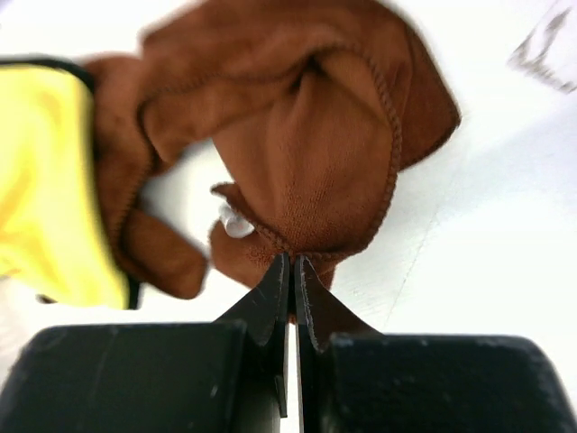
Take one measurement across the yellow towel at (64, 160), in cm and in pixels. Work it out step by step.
Real size ≈ 19.7 cm
Edges: (64, 70), (64, 302)
Size in pixels = 302 − 70 = 232 px
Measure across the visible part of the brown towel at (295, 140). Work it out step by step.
Real size ≈ 25.4 cm
Edges: (96, 158), (455, 127)
Size in pixels = √((455 − 96)² + (158 − 127)²) = 360 px
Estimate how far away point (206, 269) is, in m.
0.292
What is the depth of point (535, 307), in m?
0.240
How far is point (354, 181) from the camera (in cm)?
19.4
